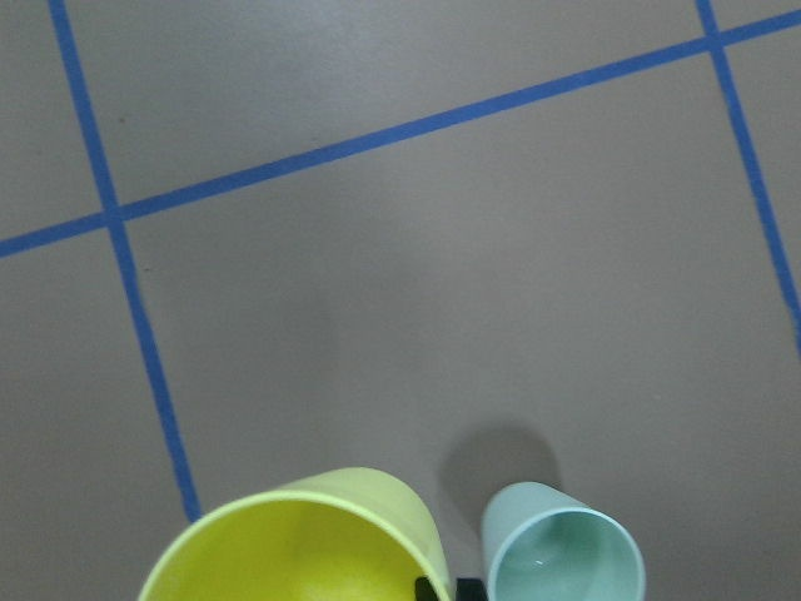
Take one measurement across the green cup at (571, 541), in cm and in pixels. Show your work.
Real span: about 8.0 cm
Endpoints: (482, 541), (633, 541)
Span in the image = 633 - 482 = 151 px
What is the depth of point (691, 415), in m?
0.37
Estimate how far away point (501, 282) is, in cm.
36.9
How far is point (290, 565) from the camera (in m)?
0.19
